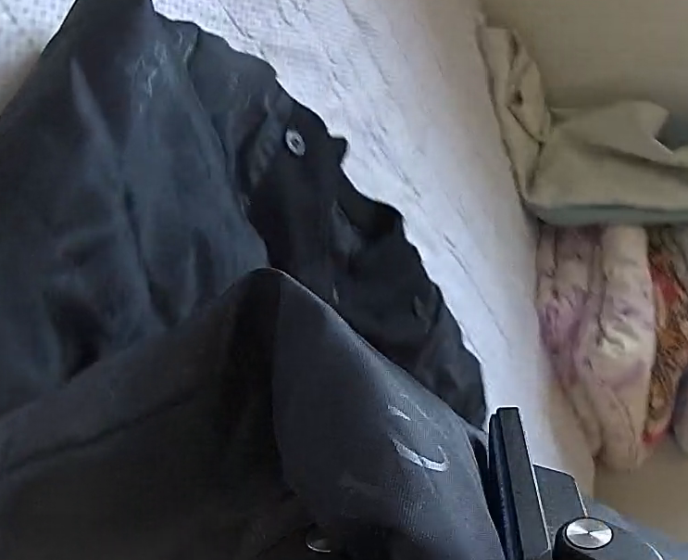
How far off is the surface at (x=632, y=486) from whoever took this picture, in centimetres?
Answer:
113.8 cm
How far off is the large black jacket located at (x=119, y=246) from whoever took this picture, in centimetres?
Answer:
20.3 cm
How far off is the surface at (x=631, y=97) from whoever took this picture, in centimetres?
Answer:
90.5 cm
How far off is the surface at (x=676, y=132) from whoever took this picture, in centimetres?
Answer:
92.0 cm
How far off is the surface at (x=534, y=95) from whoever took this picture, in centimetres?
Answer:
90.3 cm
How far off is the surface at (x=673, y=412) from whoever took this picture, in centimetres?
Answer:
104.4 cm
